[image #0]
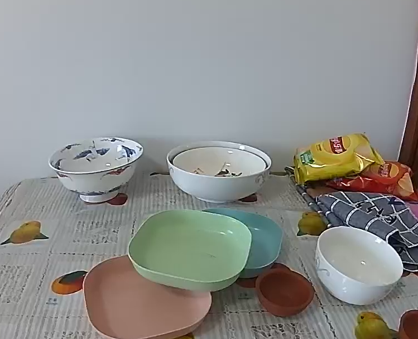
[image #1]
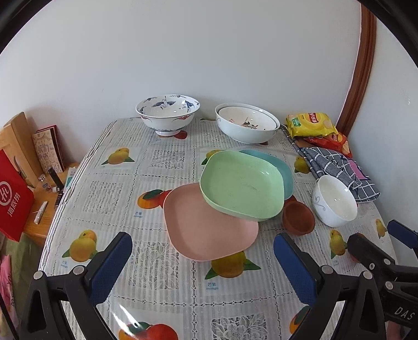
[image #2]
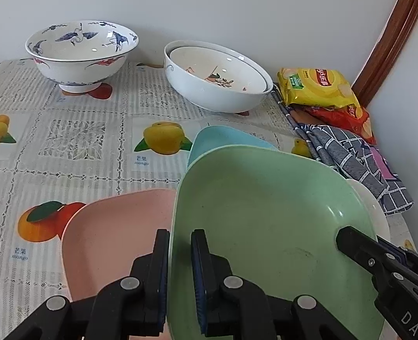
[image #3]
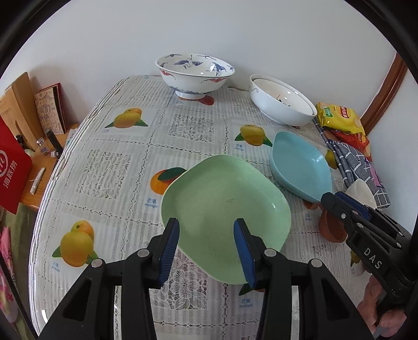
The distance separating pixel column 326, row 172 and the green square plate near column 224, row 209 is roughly 9.3 inches.
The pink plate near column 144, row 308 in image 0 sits 14.7 inches from the camera.
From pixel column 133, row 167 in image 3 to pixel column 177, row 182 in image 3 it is 3.3 inches.
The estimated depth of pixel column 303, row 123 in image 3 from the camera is 12.6 inches.
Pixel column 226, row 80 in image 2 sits 18.0 inches from the camera.
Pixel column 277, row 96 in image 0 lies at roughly 29.5 inches from the camera.
